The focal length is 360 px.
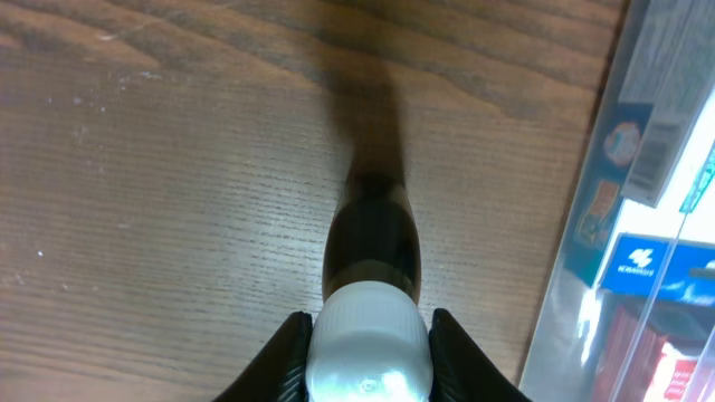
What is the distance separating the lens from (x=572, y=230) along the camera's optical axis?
188mm

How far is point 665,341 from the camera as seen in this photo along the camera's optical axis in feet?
0.574

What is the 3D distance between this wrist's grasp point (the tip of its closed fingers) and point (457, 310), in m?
0.128

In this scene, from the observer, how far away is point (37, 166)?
0.579ft

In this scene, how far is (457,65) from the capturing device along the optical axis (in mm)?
168

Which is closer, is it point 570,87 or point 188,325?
point 570,87

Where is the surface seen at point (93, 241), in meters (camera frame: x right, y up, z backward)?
(-0.141, -0.021, -0.189)

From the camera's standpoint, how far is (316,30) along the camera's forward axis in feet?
0.531

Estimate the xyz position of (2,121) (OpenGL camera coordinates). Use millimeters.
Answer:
(-169, 38, -170)

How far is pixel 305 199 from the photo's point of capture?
0.185 metres

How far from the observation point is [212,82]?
167mm

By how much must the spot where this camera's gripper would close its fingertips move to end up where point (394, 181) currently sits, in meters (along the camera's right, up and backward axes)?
(0.018, 0.044, -0.084)

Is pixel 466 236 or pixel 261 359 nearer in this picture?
pixel 261 359

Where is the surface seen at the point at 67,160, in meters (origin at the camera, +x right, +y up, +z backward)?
(-0.144, 0.020, -0.176)

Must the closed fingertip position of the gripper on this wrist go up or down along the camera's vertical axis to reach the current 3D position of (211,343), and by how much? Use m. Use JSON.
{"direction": "down", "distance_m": 0.048}

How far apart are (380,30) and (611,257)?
14.7 cm

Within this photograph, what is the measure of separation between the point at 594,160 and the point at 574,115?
0.024m

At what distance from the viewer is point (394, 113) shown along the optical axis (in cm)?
17.3

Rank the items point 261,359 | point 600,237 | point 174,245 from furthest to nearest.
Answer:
point 174,245 → point 600,237 → point 261,359

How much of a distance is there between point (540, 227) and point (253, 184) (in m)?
0.152

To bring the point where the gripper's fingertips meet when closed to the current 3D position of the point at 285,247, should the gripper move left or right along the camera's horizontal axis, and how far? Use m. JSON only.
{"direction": "left", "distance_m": 0.039}

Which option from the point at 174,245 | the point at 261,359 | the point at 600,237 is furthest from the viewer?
the point at 174,245

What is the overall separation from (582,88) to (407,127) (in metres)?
0.086

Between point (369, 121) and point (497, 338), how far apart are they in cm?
14.7

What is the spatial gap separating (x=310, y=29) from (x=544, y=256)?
0.549ft

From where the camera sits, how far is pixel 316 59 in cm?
16.5

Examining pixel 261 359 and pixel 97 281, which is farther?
pixel 97 281
